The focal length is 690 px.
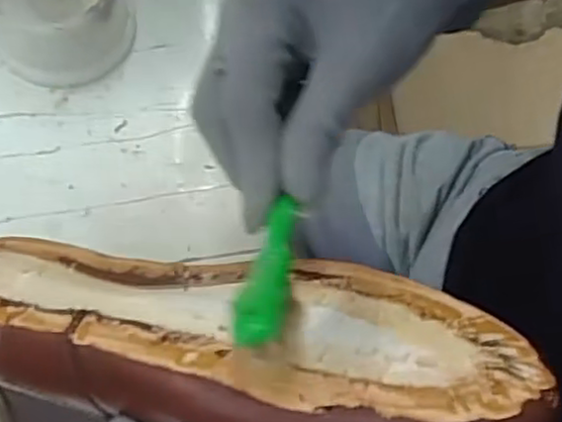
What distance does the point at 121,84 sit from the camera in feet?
1.509

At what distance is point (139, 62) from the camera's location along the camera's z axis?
46.7 cm

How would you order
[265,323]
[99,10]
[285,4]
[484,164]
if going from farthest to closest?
[484,164]
[99,10]
[285,4]
[265,323]

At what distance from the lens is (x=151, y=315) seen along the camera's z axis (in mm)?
253

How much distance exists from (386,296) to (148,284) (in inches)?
3.68

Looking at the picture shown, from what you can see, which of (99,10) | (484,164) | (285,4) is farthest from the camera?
(484,164)

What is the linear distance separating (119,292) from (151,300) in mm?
18

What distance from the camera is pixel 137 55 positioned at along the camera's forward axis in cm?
46.8

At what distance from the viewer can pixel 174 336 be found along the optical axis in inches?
9.28

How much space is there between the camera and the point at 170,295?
0.865 feet

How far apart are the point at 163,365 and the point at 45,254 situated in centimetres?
11.4

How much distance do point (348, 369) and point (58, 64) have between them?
29.8 cm

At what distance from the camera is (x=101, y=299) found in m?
0.269

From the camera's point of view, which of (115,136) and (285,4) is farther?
(115,136)

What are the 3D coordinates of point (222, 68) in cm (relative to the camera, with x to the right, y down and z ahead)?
(-2.2, -5.3, 25.9)

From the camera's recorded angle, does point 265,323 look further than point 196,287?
No

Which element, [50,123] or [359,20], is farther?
[50,123]

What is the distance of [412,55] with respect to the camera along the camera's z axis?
264 millimetres

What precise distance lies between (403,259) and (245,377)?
1.023 ft

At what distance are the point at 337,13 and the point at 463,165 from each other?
310mm

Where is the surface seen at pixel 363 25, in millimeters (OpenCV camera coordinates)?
(30, -68, 253)

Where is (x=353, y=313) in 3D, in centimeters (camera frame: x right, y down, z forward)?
(2.6, 3.7, 24.8)

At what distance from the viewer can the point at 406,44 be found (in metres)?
0.261
